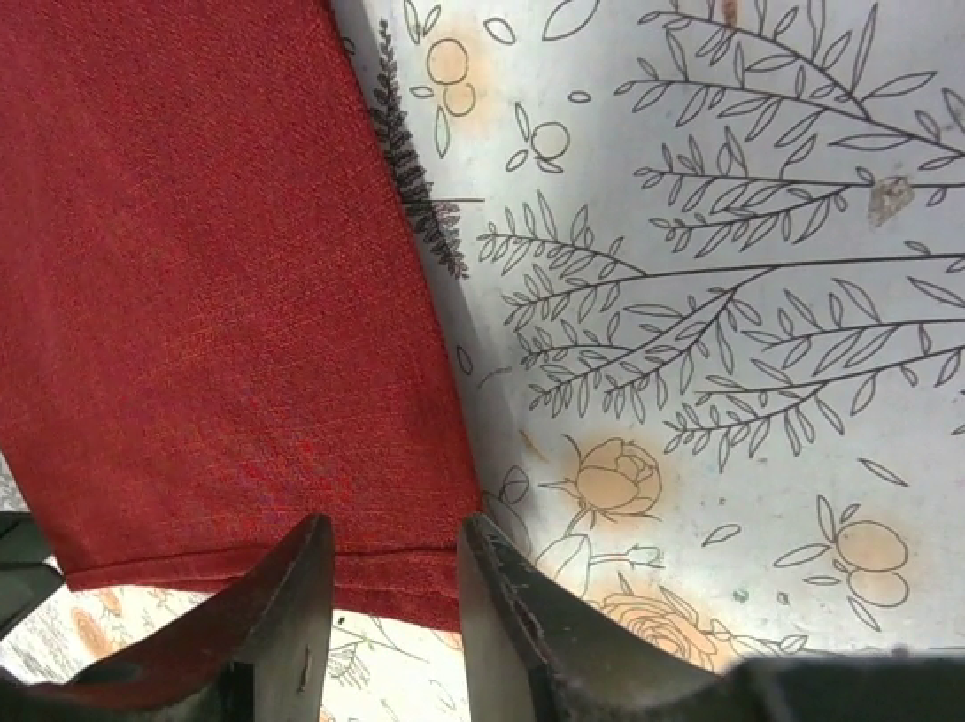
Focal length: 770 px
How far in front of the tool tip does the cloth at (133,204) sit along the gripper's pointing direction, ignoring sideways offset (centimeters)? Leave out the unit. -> 9.6
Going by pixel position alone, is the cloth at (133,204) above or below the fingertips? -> above
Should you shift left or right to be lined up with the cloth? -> left
